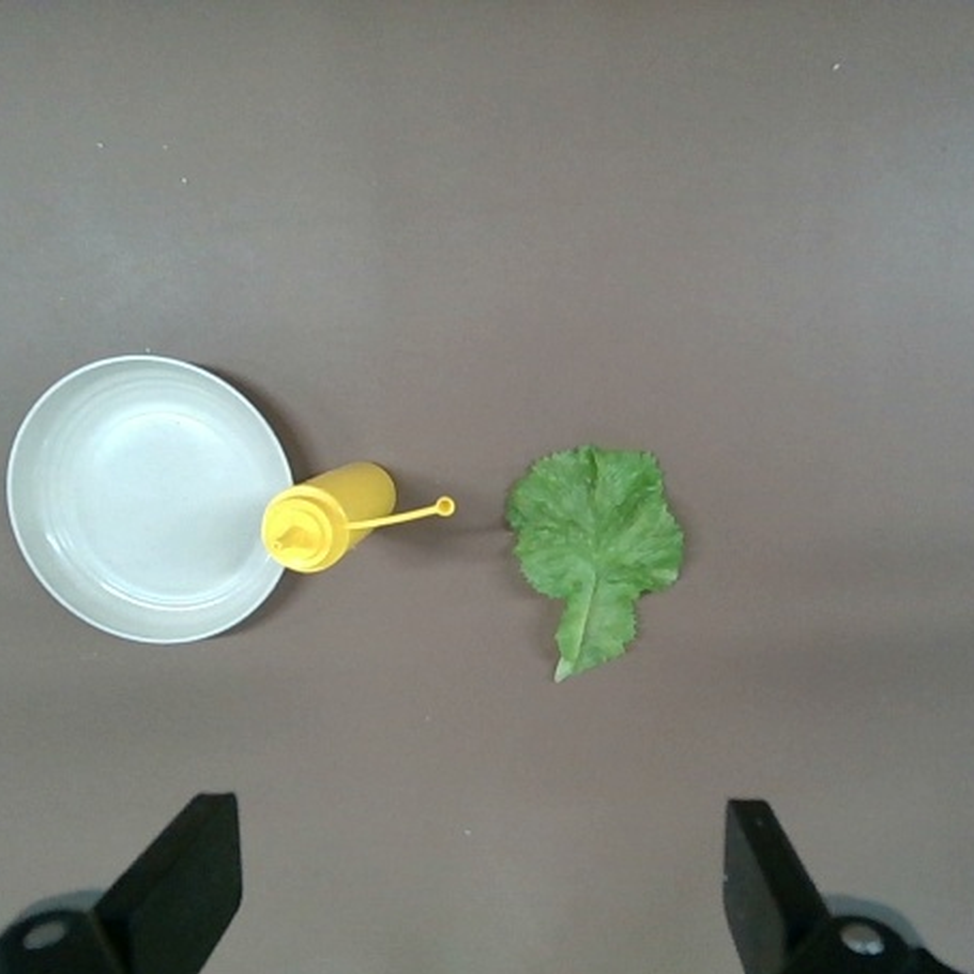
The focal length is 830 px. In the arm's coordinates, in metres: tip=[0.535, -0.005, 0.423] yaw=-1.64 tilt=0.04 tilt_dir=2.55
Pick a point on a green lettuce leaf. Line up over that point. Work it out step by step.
Green lettuce leaf: at (598, 536)
Going straight down, the gripper lands at: (534, 514)
Error right in the picture ≈ 0.044 m
Error up in the picture ≈ -0.014 m
Picture right, in the arm's axes = (cos(yaw), sin(yaw)) = (cos(-1.64), sin(-1.64)) = (-0.069, -0.998)
Picture up, in the arm's axes = (-sin(yaw), cos(yaw)) = (0.998, -0.069)
Move = error right × picture right + error up × picture up = 0.044 × (-0.069, -0.998) + (-0.014) × (0.998, -0.069) = (-0.017, -0.043) m
Target = tip + move = (0.535, -0.005) + (-0.017, -0.043) = (0.518, -0.048) m
Distance to move = √((-0.017)² + (-0.043)²) = 0.046 m
Lined up to begin with (within 0.02 m)? 0.046 ≥ 0.02, so no
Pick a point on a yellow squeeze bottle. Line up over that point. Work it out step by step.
Yellow squeeze bottle: at (317, 519)
Going straight down, the gripper lands at: (534, 514)
Error right in the picture ≈ -0.110 m
Error up in the picture ≈ 0.019 m
Picture right, in the arm's axes = (cos(yaw), sin(yaw)) = (cos(-1.64), sin(-1.64)) = (-0.069, -0.998)
Picture up, in the arm's axes = (-sin(yaw), cos(yaw)) = (0.998, -0.069)
Move = error right × picture right + error up × picture up = -0.110 × (-0.069, -0.998) + 0.019 × (0.998, -0.069) = (0.027, 0.108) m
Target = tip + move = (0.535, -0.005) + (0.027, 0.108) = (0.562, 0.103) m
Distance to move = √(0.027² + 0.108²) = 0.111 m
Lined up to begin with (within 0.02 m)? 0.111 ≥ 0.02, so no
